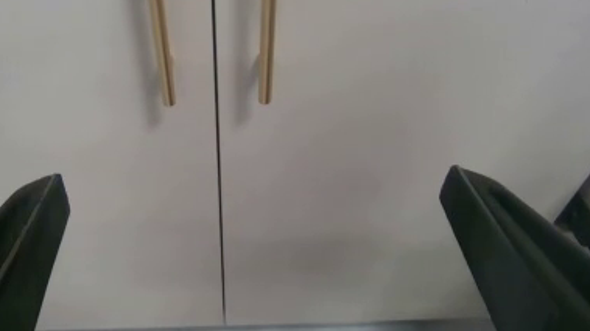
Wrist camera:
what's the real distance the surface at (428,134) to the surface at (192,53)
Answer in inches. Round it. 9 in
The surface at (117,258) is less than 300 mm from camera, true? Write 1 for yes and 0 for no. 0
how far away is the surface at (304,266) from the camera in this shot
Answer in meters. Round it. 0.64 m
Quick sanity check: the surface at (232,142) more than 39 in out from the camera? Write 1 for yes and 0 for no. 0
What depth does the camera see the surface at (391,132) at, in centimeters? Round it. 50 cm
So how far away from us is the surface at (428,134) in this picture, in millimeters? 509 mm
